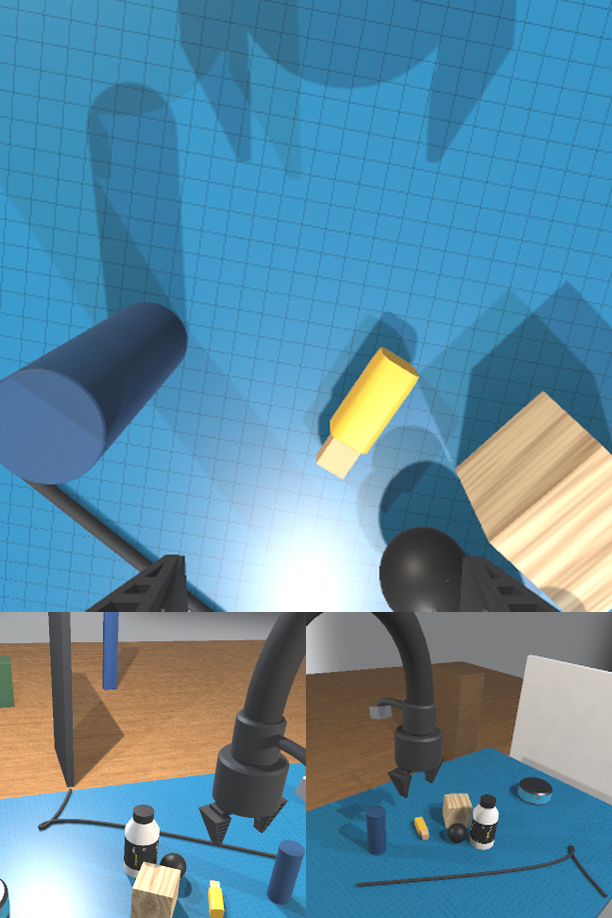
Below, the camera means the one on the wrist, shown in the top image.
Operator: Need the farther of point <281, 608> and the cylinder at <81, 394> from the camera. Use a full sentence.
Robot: Between point <281, 608> and the cylinder at <81, 394>, the object deeper in the scene is point <281, 608>.
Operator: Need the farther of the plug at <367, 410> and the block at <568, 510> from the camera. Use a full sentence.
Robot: Between the plug at <367, 410> and the block at <568, 510>, the object deeper in the scene is the plug.
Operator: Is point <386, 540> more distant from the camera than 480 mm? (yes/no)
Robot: no
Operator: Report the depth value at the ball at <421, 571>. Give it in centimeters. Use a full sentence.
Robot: The ball at <421, 571> has a depth from the camera of 21.7 cm.
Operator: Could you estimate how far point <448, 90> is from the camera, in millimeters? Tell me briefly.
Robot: Measured from the camera, point <448, 90> is 210 mm away.
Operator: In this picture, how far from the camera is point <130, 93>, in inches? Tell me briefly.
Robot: The distance between the lens and point <130, 93> is 8.5 in.
